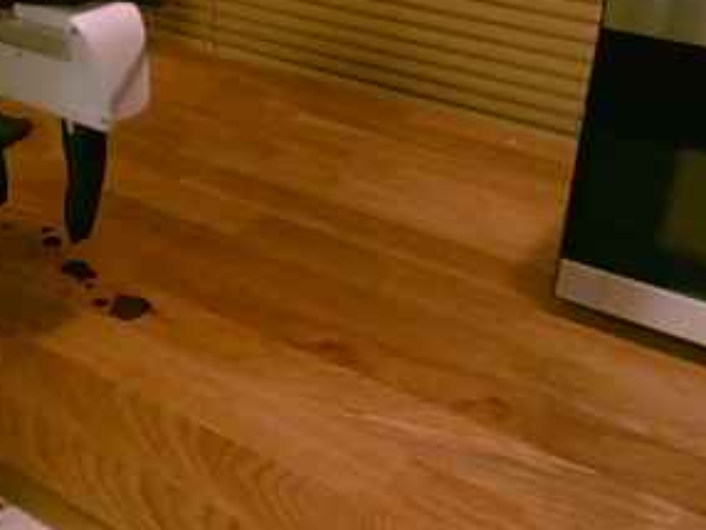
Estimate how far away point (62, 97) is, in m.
0.594
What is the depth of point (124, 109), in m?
0.579
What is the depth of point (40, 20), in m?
0.578
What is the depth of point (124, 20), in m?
0.566
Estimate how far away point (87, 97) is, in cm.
58.0
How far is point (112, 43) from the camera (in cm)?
56.0
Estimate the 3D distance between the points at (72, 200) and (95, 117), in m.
0.078
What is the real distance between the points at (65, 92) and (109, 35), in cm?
5.3
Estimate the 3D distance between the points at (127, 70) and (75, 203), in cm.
11.0
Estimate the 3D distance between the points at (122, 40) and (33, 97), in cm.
8.2
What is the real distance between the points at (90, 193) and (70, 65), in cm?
9.9
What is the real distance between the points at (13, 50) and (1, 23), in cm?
1.9
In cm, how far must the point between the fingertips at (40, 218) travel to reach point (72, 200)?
6.0
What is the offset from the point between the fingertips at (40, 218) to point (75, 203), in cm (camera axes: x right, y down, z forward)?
3.4, -0.8, -5.0
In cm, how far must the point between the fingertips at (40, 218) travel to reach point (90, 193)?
6.4
